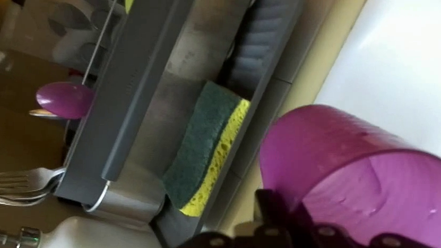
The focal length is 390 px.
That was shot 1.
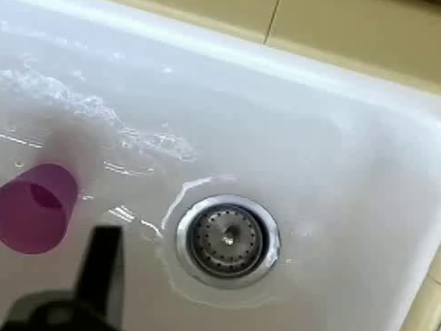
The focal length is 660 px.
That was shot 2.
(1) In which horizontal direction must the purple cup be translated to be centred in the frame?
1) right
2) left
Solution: 1
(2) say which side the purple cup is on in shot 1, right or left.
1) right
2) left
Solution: 1
